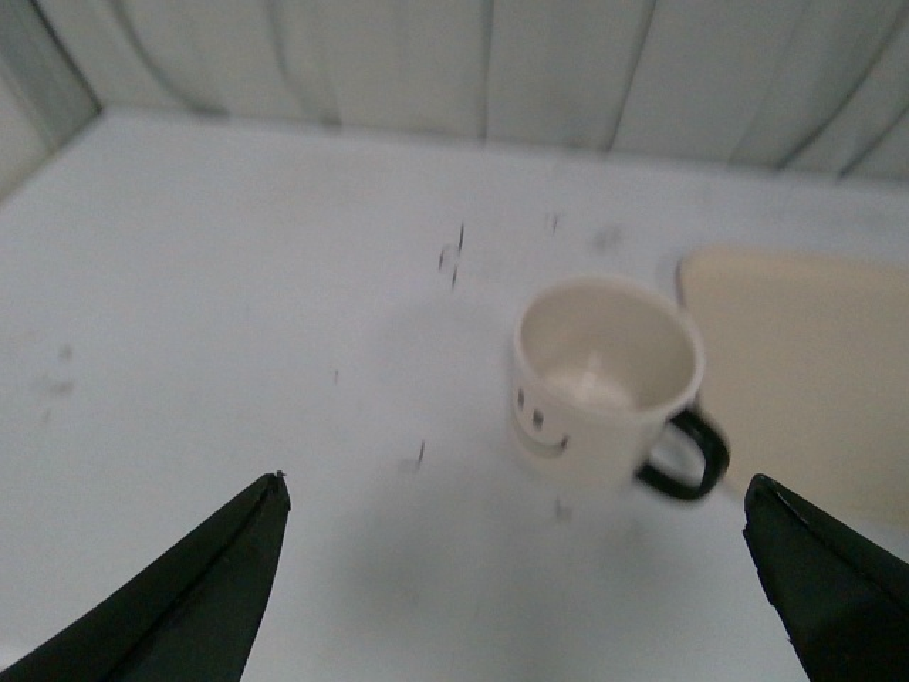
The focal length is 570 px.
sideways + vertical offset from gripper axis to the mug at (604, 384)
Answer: Right 3.5 in, down 5.2 in
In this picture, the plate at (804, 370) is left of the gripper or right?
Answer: Right
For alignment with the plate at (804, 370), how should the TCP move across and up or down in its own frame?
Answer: Right 8.9 in, down 5.2 in
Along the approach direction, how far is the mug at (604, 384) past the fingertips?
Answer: 8.9 in
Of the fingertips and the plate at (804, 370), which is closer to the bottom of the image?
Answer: The fingertips
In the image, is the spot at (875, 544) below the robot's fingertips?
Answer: Yes
